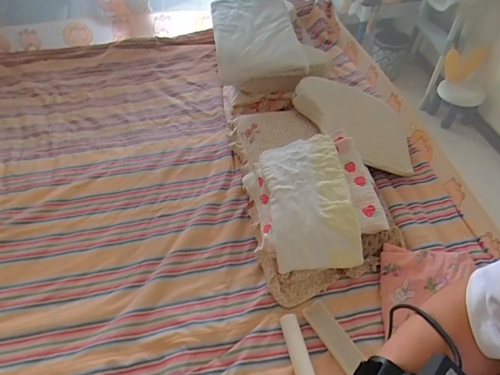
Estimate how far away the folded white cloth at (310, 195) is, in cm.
99.6
